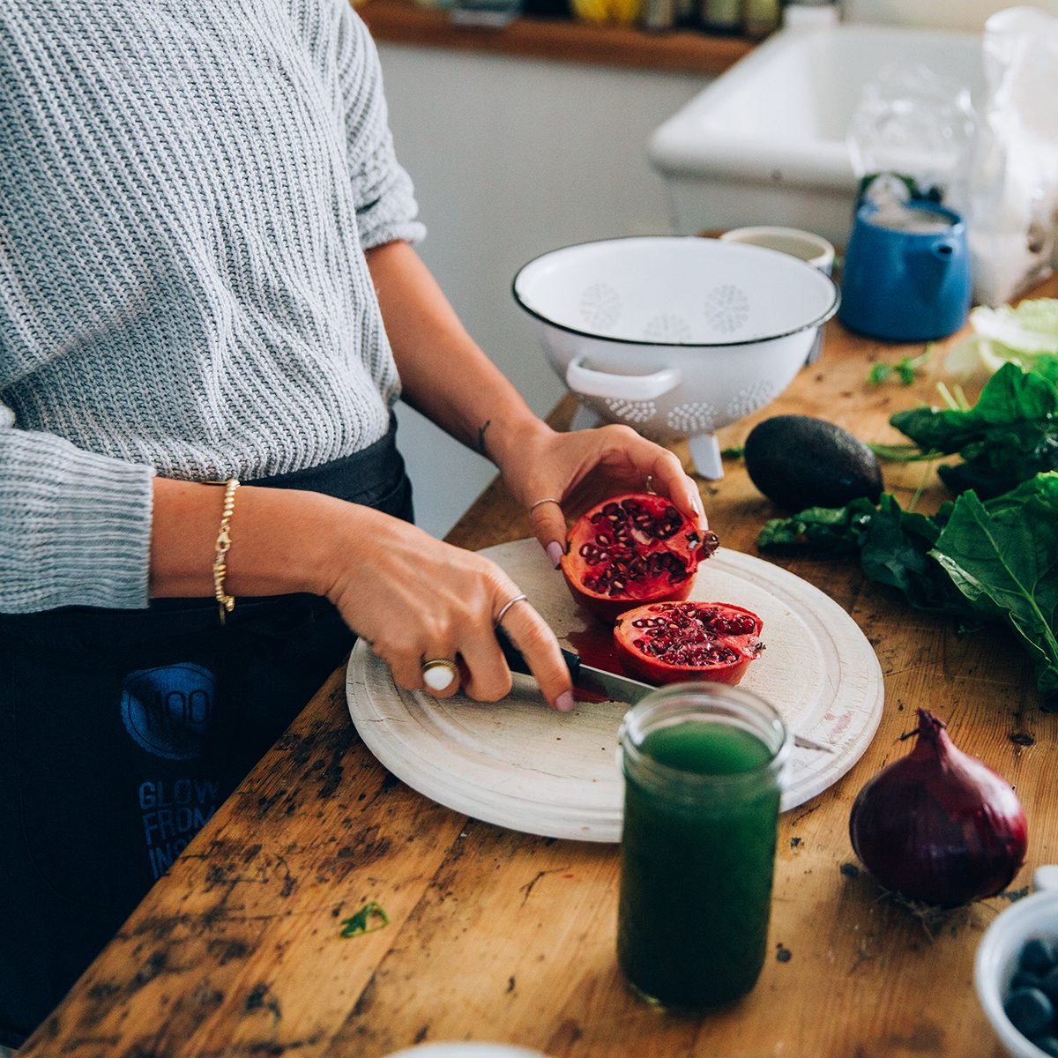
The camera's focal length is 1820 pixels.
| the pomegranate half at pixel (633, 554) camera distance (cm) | 102.3 |
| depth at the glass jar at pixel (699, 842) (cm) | 75.1 |
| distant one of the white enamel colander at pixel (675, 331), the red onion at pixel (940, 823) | white enamel colander |
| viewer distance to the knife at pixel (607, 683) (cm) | 92.3 |
